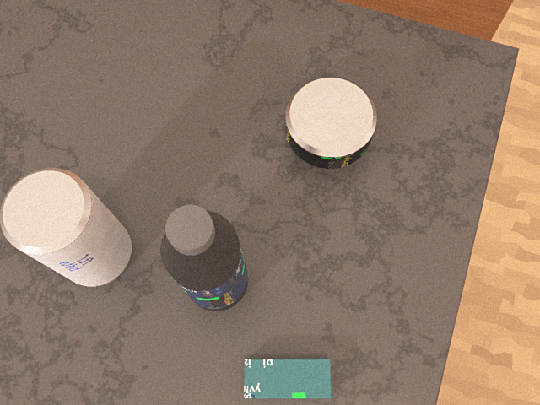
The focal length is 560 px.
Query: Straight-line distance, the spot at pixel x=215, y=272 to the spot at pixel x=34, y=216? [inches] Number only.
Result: 5.4
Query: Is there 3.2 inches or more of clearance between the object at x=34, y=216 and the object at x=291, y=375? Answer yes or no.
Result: Yes
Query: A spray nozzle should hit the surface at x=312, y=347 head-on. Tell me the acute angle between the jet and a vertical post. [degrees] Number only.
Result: 0
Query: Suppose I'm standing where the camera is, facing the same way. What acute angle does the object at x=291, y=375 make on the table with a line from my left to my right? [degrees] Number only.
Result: 0
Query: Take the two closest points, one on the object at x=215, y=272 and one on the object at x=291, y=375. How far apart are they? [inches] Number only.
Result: 1.8
